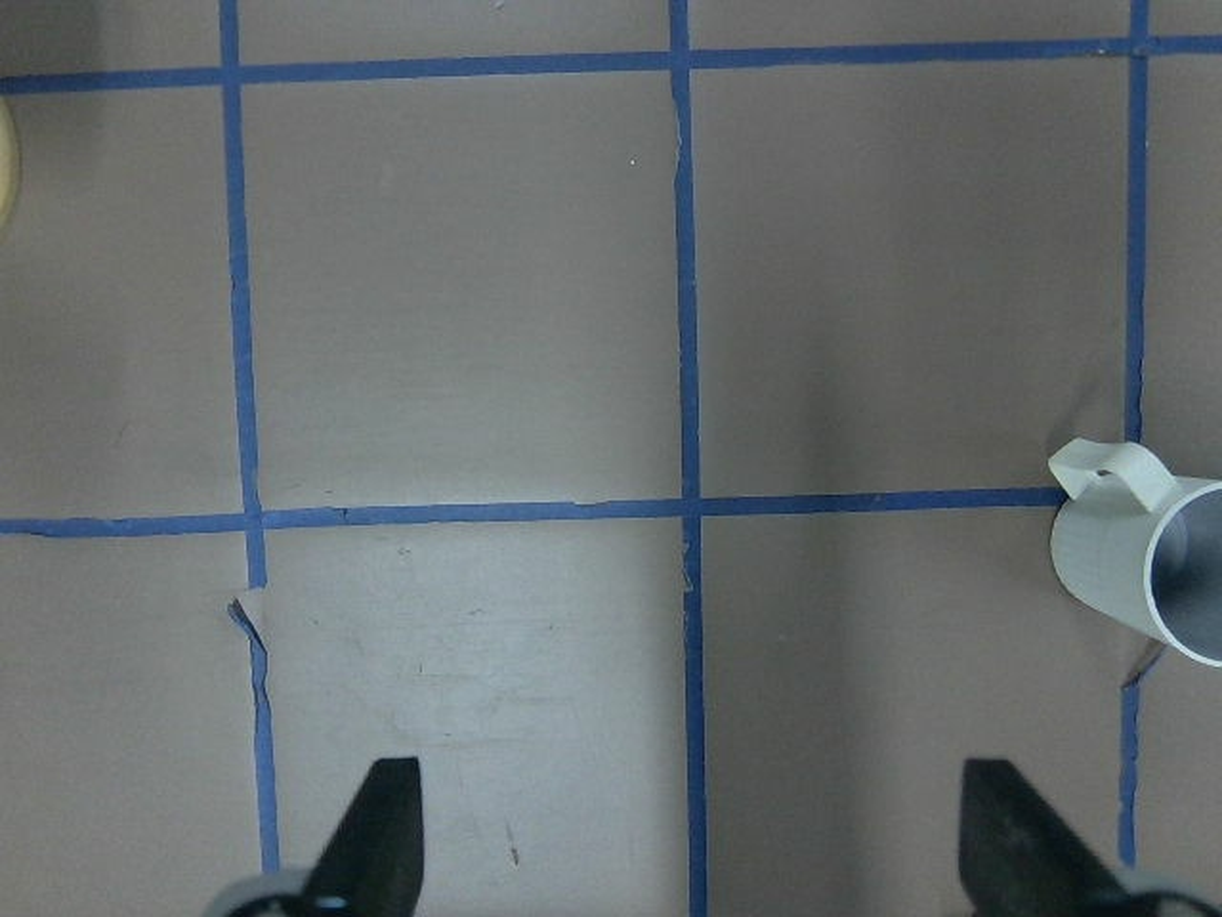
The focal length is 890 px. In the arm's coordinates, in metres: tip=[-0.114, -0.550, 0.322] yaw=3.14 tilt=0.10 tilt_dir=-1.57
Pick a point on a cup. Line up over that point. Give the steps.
Cup: pixel (1146, 564)
Where the gripper would land: (644, 558)
Offset right in the image ≈ 0.219 m
Offset up in the image ≈ 0.004 m
Image right, in the arm's axes = (cos(yaw), sin(yaw)) = (cos(3.14), sin(3.14)) = (-1.000, 0.002)
Image up, in the arm's axes = (-sin(yaw), cos(yaw)) = (-0.002, -1.000)
Move = offset right × image right + offset up × image up = 0.219 × (-1.000, 0.002) + 0.004 × (-0.002, -1.000) = (-0.219, -0.004) m
Goal = tip + move = (-0.114, -0.550) + (-0.219, -0.004) = (-0.333, -0.554) m
Distance to move = √((-0.219)² + (-0.004)²) = 0.219 m
Lined up before the move (within 0.02 m)? 0.219 ≥ 0.02, so no
